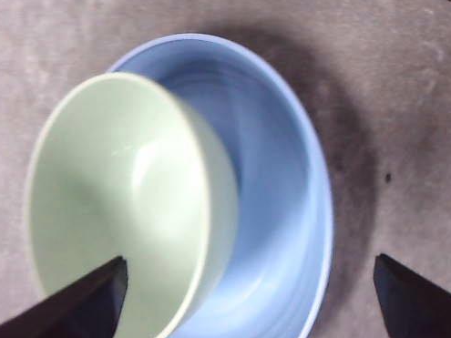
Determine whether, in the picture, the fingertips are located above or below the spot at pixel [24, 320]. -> The fingertips appear above the spot at pixel [24, 320] in the picture.
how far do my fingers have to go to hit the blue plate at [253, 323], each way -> 1 millimeter to the right / 81 millimeters down / 68 millimeters forward.
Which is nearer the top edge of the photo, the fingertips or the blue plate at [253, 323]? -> The fingertips are nearer the top of the photo than the blue plate at [253, 323].
